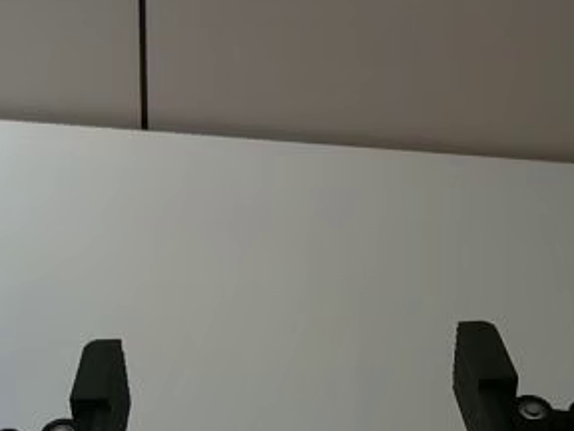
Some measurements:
### Point [42, 48] is how far from the camera? Give it in meters.
That's 0.477 metres.

### Point [234, 418] vs point [443, 262], which is nearer the lens?
Point [234, 418] is closer.

### Would you say point [339, 328] or point [236, 198] is farther from the camera?
Point [236, 198] is the farther one.

### How far away does point [549, 304] sit from the point where this was shot? Give it in meters.
0.418 metres, roughly.

### What's the depth of point [429, 134] in this frame? Give it in meters.
I'd say 0.511 metres.

